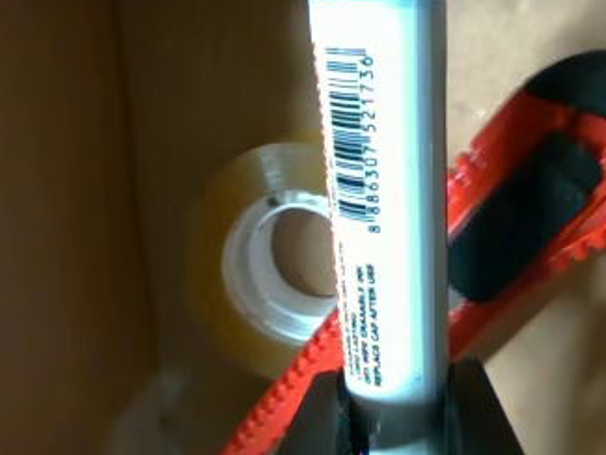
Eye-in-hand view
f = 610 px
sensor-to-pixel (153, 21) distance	14.3 cm
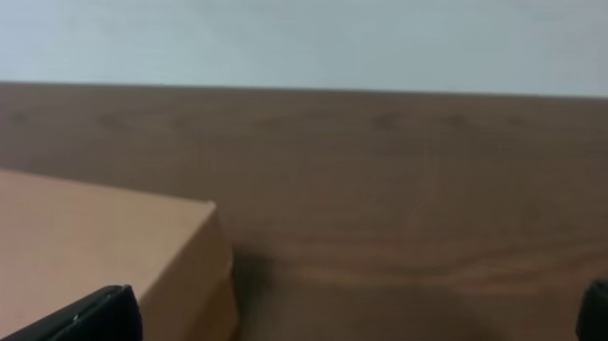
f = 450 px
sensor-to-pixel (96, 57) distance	64.3 cm
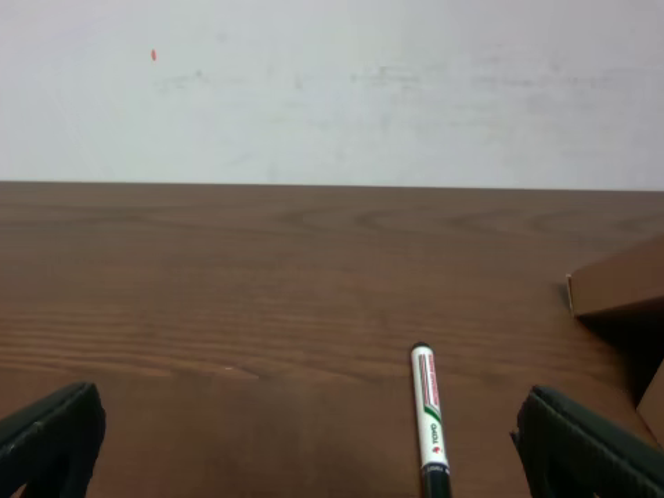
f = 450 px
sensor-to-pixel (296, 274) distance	43.6 cm
